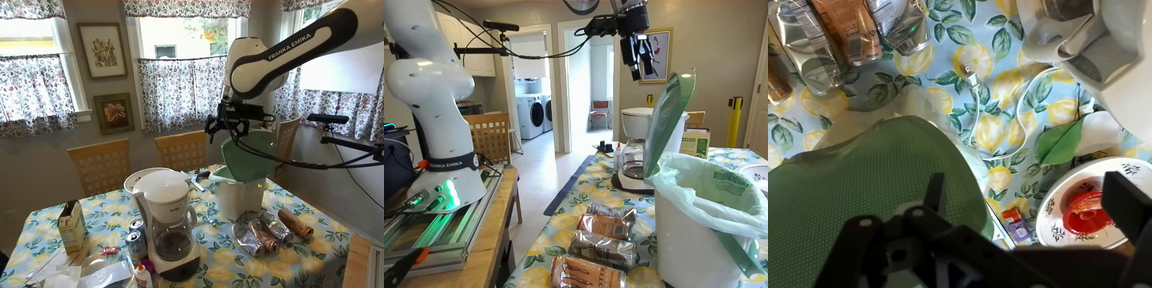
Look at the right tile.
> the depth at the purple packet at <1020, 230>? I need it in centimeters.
77.2cm
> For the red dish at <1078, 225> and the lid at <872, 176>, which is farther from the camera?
the red dish
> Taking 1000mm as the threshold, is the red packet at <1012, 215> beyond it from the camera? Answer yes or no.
no
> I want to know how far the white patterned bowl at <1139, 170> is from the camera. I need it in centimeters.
70.4cm
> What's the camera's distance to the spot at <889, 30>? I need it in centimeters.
47.6cm
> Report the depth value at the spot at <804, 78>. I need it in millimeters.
487mm
